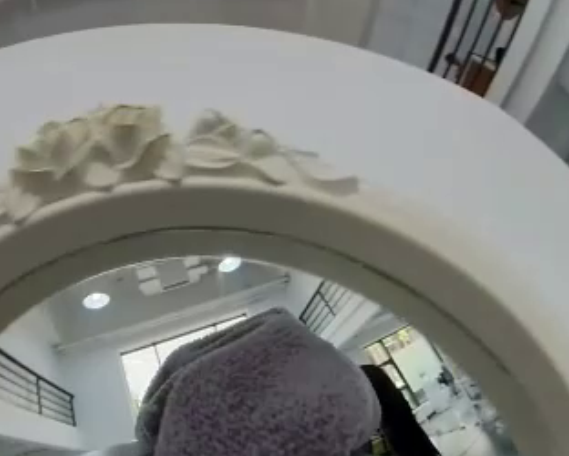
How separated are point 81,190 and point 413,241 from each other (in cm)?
19.1

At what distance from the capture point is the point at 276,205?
0.17 meters

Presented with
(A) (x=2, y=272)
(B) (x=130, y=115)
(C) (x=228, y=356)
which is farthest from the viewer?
(B) (x=130, y=115)

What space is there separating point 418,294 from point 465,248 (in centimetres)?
4.2

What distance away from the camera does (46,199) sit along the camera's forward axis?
0.388 ft

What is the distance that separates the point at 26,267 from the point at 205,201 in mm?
115

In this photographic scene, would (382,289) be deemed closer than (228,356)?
No

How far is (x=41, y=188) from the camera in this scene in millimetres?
118

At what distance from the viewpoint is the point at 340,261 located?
18.6 centimetres

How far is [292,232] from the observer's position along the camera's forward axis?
0.18 metres

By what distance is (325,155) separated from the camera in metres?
0.19

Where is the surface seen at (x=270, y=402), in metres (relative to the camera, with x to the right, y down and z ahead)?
(-0.002, 0.047, 0.066)

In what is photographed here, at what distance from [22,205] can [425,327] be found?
0.857ft

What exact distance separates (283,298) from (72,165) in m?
6.06

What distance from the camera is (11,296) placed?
0.11 meters

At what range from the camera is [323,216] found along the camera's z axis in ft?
0.56

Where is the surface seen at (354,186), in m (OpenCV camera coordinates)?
(0.044, -0.026, 0.181)

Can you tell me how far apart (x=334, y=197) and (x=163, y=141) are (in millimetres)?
106

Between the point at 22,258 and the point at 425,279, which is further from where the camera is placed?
the point at 425,279

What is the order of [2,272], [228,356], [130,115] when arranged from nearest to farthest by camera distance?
[228,356]
[2,272]
[130,115]

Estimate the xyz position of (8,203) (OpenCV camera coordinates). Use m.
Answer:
(-0.144, -0.023, 0.106)

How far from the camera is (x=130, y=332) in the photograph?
466.2cm
